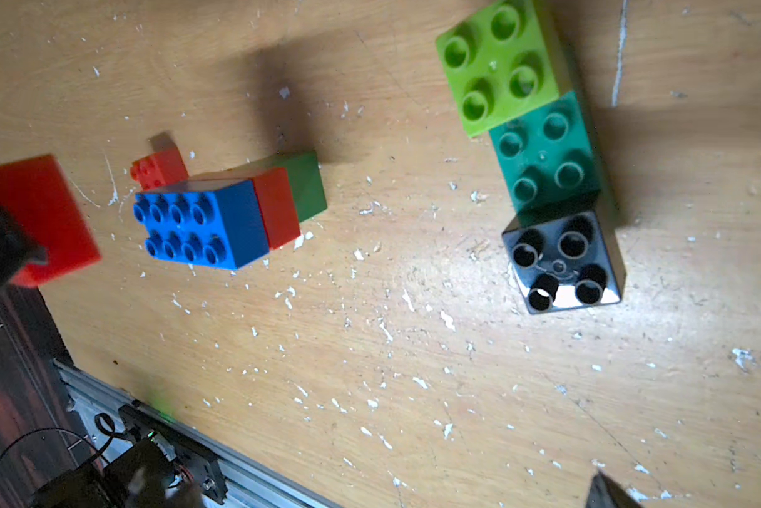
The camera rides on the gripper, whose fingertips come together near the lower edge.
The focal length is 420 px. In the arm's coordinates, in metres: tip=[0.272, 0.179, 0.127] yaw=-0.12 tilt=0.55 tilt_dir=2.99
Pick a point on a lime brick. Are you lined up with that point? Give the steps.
Lime brick: pixel (500, 51)
Where the gripper would land: (531, 279)
Gap right in the image ≈ -0.011 m
Gap up in the image ≈ 0.085 m
Image right, in the arm's axes = (cos(yaw), sin(yaw)) = (cos(-0.12), sin(-0.12)) = (0.993, -0.120)
Image up, in the arm's axes = (-sin(yaw), cos(yaw)) = (0.120, 0.993)
Move = gap right × image right + gap up × image up = -0.011 × (0.993, -0.120) + 0.085 × (0.120, 0.993) = (-0.001, 0.086) m
Goal = tip + move = (0.272, 0.179) + (-0.001, 0.086) = (0.271, 0.265) m
Length of the move = √((-0.001)² + 0.086²) = 0.086 m
Lined up (within 0.02 m)? 0.086 ≥ 0.02, so no
